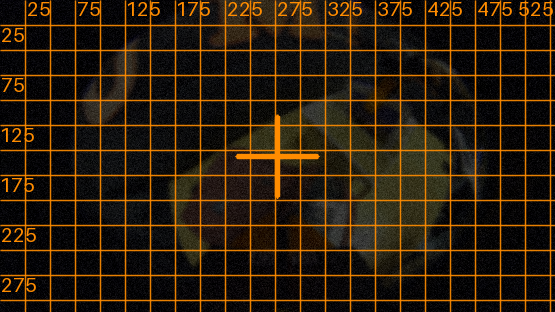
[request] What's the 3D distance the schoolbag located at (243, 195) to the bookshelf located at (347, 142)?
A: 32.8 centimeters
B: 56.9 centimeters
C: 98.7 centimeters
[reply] A
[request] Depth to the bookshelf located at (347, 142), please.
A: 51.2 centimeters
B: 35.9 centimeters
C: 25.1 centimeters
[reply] B
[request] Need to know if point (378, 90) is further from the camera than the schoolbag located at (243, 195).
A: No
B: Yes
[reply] A
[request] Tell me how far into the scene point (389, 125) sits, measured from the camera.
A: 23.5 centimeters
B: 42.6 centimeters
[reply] A
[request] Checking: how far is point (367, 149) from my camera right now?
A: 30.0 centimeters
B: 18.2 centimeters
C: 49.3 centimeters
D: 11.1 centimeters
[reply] A
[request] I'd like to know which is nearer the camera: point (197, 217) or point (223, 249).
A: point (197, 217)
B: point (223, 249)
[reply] B
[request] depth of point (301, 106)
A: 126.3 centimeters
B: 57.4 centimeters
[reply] B
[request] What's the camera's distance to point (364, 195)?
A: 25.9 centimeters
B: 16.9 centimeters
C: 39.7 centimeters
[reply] A
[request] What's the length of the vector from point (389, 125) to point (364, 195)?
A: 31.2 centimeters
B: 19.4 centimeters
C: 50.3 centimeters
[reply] B
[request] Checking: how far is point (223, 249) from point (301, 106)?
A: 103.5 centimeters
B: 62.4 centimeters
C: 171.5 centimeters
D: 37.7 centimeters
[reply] B
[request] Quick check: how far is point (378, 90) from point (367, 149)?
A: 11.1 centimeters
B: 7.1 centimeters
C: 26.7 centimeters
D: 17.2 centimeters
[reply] D
